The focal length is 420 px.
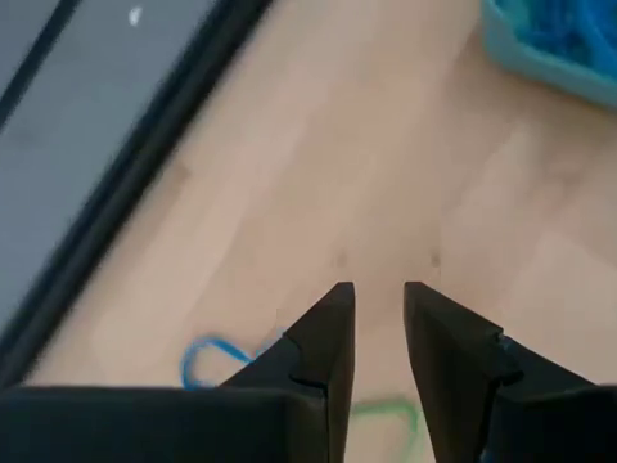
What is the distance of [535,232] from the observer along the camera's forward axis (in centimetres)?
20.6

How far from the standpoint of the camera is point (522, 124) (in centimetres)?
21.2

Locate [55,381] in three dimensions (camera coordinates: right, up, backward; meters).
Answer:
(-0.158, -0.094, -0.272)

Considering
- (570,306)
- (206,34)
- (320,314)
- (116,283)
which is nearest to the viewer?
(320,314)

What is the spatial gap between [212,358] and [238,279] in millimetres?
48

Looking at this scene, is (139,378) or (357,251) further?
(139,378)

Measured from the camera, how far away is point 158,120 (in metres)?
0.242

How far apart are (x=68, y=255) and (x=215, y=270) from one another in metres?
0.087

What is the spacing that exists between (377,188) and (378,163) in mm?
14

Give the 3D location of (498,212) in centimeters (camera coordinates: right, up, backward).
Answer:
(10.0, 1.0, -21.2)

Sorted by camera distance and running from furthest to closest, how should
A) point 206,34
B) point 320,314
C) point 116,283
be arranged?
point 116,283
point 206,34
point 320,314

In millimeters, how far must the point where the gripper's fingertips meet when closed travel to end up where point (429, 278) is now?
119

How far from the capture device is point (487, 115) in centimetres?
21.6

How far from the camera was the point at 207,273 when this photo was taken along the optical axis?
0.251m

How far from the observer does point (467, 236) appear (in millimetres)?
215

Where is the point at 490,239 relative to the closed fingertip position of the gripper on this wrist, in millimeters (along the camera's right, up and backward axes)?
(77, 16, -103)

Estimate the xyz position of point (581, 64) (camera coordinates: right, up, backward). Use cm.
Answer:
(13.3, 8.1, -19.2)

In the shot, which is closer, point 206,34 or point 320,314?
point 320,314

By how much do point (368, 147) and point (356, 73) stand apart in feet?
0.142

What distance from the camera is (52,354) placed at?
0.898ft

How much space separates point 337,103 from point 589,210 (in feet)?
0.478

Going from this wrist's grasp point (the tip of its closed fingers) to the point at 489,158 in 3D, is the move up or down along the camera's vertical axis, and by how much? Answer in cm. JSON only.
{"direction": "up", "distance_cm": 5.9}

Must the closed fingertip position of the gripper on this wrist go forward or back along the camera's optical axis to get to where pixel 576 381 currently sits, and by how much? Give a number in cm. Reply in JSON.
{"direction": "back", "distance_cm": 5.1}

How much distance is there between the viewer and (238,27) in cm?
24.2

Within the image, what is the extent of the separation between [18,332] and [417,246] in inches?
9.53

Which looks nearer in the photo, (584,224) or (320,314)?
(320,314)

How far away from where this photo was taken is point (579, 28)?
19.2 centimetres
